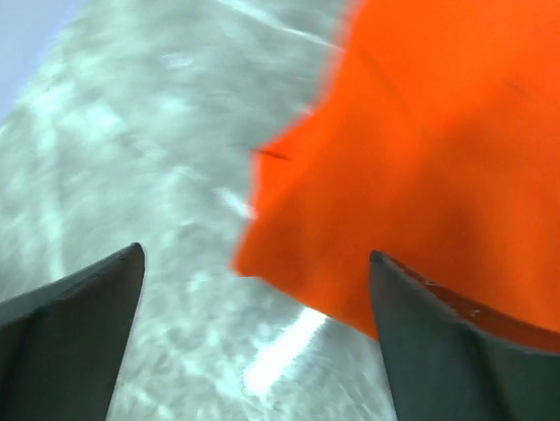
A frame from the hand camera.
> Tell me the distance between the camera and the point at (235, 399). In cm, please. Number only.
21.3
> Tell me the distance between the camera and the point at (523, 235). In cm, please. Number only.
16.5
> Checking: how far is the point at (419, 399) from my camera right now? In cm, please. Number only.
9.9
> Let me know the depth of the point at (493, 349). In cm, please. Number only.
6.6
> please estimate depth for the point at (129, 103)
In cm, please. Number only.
24.6
